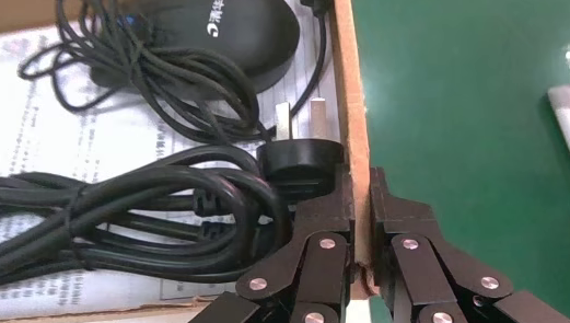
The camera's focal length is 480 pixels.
From the camera, how far is pixel (497,163)? (in centimetres)

From where the picture was taken, pixel (497,163) is about 99.8 cm away.

Please report the distance between the lens and pixel (546,101). (in centimetres)

Measured from the camera, pixel (546,101) is 103.8 cm away.

Which is further off, pixel (510,261) or pixel (390,87)?

Of the two, pixel (510,261) and pixel (390,87), the farther is pixel (390,87).

What distance separates pixel (487,119) from the camera? (in centimetres)

Pixel (487,119) is at a depth of 103.2 cm.

Could you estimate how far pixel (422,187) is from the camera? (in centimetres)

The z-distance from the camera to pixel (422,187) is 99.7 cm.

Pixel (422,187) and pixel (469,171): distance? (in centimetres)

Pixel (469,171) lies at a distance from pixel (422,187) of about 11.0 cm.

